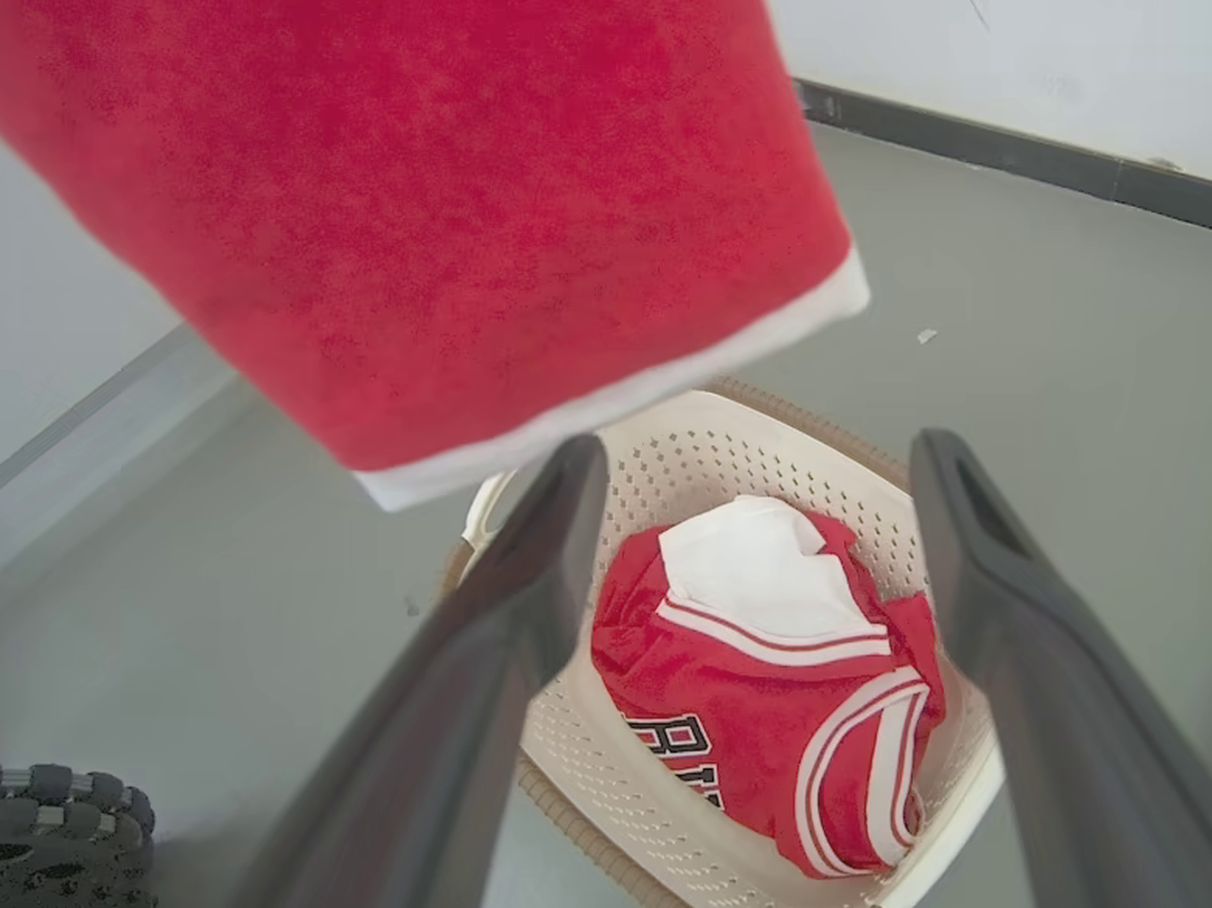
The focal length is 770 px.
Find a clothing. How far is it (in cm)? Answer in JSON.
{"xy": [768, 668], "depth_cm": 46.9}
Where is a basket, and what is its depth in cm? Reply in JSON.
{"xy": [727, 443], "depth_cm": 51.7}
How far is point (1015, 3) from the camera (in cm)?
66.7
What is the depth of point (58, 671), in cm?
68.3
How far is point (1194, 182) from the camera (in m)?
0.665
